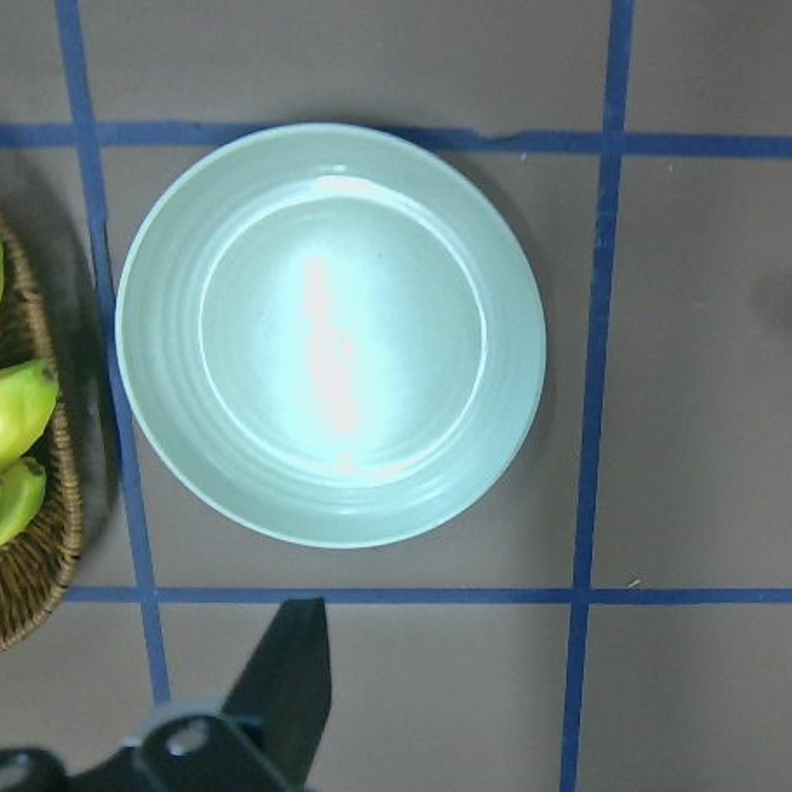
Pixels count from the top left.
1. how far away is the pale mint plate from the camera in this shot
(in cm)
roughly 39.0 centimetres
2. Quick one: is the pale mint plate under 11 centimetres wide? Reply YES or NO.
NO
